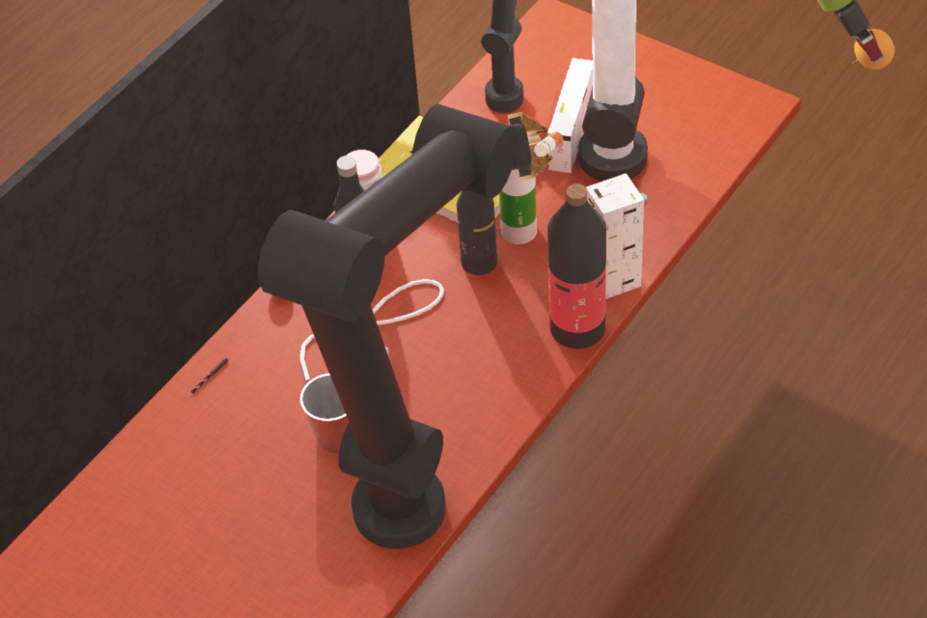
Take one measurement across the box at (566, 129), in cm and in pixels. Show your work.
Physical size ≈ 20.5 cm
Endpoints: (554, 170), (588, 61)
Size in the image = √((588 − 554)² + (170 − 61)²) = 114 px
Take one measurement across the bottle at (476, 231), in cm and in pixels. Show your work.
Physical size ≈ 5.8 cm
Endpoints: (459, 233), (495, 230)
Size in the image = √((495 − 459)² + (233 − 230)²) = 36 px
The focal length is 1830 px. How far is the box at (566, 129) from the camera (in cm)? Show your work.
Depth = focal length × physical size / size in the image = 1830 × 20.5 / 114 = 329.1 cm
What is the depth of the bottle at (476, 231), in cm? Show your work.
Depth = focal length × physical size / size in the image = 1830 × 5.8 / 36 = 294.8 cm
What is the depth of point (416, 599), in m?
3.368
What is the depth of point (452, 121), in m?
2.493
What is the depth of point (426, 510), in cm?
264.1
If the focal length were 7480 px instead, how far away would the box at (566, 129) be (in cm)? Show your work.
Depth = focal length × physical size / size in the image = 7480 × 20.5 / 114 = 1345.1 cm
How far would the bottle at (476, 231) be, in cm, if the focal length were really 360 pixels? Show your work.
Depth = focal length × physical size / size in the image = 360 × 5.8 / 36 = 58.0 cm
